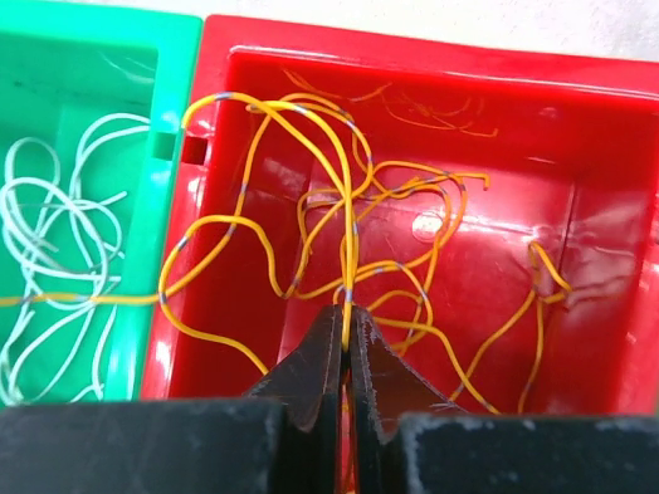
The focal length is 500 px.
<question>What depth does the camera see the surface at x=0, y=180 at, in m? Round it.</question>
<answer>0.21 metres, roughly.</answer>
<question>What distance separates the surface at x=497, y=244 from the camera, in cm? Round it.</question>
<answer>18 centimetres, roughly.</answer>
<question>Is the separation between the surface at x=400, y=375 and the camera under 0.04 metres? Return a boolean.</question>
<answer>false</answer>
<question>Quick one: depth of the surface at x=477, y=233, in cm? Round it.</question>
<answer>It's about 18 centimetres away.</answer>
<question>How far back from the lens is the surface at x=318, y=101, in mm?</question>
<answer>Looks like 140 millimetres.</answer>
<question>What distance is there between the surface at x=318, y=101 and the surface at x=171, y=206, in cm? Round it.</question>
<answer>It's about 5 centimetres.</answer>
